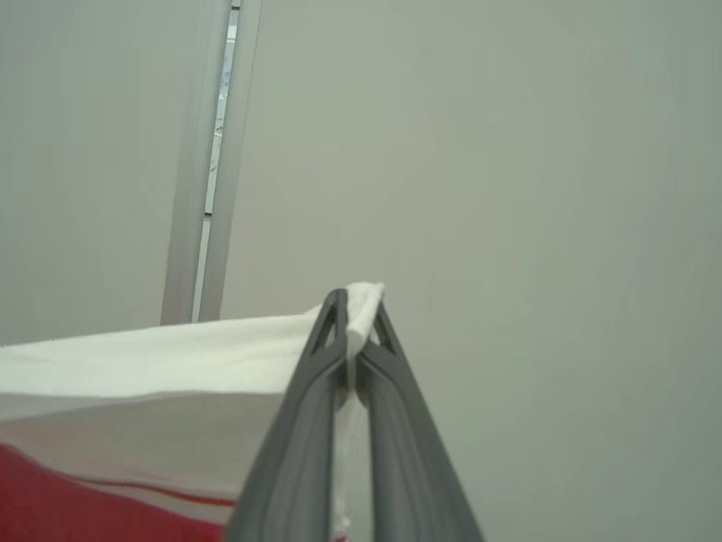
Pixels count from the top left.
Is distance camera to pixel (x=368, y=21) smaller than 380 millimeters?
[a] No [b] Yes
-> a
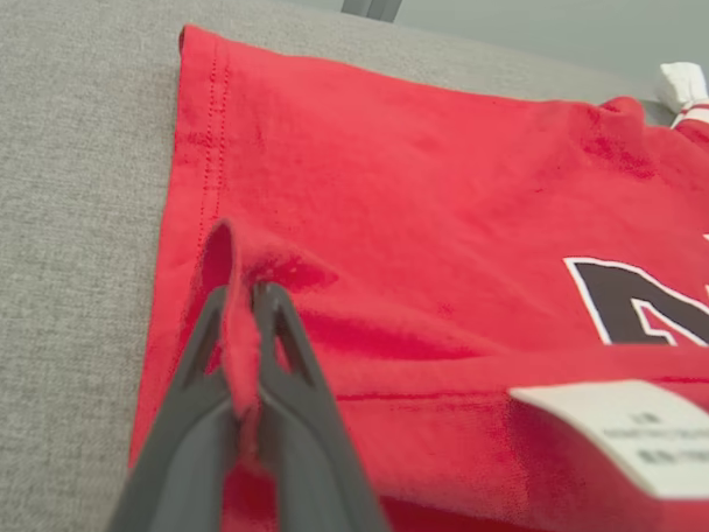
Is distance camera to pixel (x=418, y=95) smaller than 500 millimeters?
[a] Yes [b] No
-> a
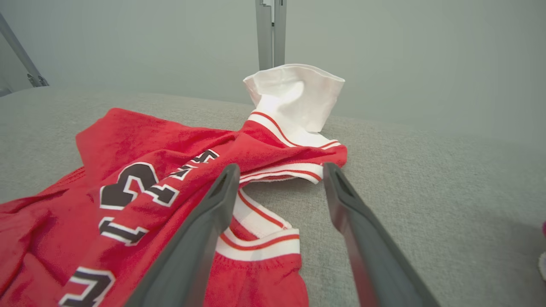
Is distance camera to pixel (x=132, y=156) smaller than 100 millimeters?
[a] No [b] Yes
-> a
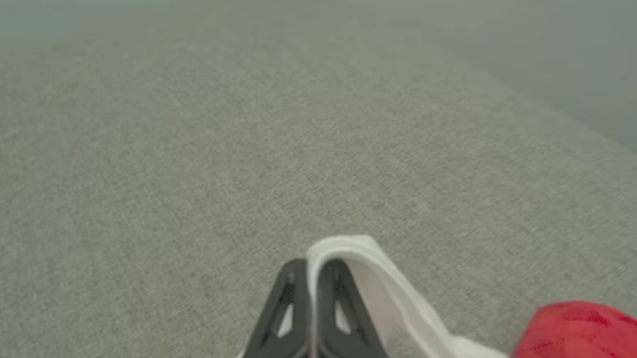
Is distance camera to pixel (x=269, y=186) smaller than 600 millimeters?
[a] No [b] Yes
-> b
